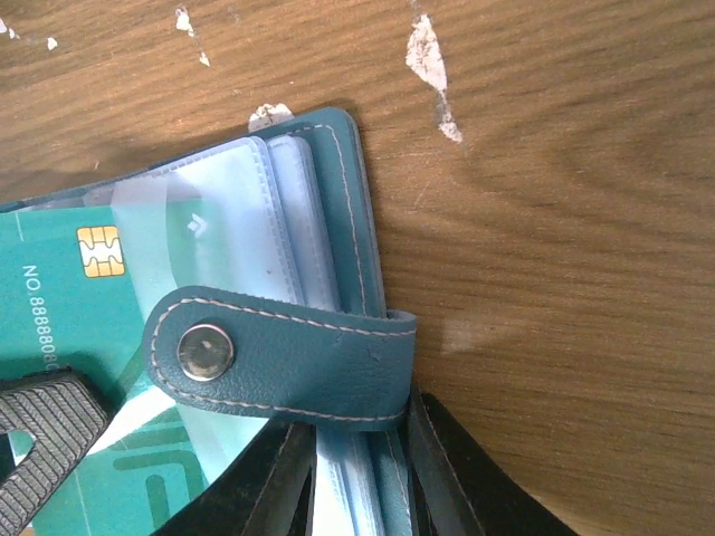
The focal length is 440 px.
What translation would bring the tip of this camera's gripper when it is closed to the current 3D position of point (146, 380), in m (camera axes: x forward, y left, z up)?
(0.002, 0.048, 0.008)

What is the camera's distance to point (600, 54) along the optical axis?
0.219 feet

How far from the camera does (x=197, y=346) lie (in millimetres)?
73

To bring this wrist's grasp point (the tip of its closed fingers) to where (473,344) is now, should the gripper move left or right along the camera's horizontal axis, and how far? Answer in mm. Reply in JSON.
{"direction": "right", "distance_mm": 22}

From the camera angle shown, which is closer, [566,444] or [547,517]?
[547,517]

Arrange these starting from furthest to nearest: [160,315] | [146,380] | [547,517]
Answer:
[146,380], [160,315], [547,517]

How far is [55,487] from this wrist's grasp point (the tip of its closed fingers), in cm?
7.0

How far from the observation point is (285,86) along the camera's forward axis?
92 mm

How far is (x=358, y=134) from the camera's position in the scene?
8.7 centimetres

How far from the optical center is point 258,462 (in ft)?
0.213

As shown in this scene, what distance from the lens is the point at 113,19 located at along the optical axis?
108 mm

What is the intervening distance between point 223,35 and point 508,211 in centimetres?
7.2

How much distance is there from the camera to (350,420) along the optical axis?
3.09 inches

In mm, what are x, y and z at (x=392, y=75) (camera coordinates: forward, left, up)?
(81, -6, 36)

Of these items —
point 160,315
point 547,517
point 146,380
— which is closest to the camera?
point 547,517

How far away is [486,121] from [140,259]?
75 millimetres

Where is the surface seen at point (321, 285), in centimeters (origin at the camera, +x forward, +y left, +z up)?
(8.7, 0.8, -0.3)

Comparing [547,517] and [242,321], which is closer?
[547,517]

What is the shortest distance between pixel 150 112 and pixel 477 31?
0.081 meters

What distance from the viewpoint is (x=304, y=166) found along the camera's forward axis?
0.277ft

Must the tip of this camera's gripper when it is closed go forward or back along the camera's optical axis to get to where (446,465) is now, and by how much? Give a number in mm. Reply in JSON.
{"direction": "back", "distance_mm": 31}

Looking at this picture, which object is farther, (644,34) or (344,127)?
(344,127)

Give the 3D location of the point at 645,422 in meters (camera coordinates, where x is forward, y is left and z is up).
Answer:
(0.077, -0.051, -0.027)

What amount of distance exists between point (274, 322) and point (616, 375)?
0.061 m

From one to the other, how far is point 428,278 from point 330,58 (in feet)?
0.157

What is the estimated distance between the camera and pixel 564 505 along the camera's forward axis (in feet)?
0.284

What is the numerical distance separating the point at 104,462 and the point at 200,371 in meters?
0.052
